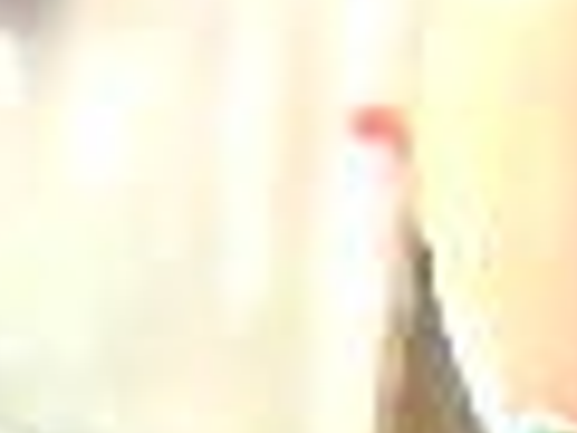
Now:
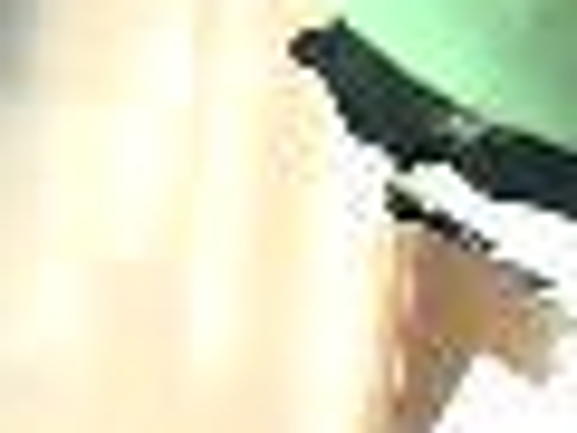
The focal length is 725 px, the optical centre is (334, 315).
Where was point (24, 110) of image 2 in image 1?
[60, 40]
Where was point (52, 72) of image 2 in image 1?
[86, 2]
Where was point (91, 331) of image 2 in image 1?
[130, 238]
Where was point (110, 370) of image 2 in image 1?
[149, 271]
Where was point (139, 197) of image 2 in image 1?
[173, 115]
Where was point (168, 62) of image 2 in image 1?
out of view
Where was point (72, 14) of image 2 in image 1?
out of view
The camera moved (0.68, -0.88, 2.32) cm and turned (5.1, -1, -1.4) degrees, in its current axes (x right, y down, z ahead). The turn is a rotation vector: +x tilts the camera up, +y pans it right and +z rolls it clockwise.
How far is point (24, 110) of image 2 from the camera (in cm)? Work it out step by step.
Same point in image 1: (60, 40)
Lens distortion: too large to triangulate
Depth by eye ≈ 16.9 cm
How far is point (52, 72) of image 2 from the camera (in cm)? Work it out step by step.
Same point in image 1: (86, 2)
Lens distortion: too large to triangulate
Depth by eye ≈ 16.2 cm
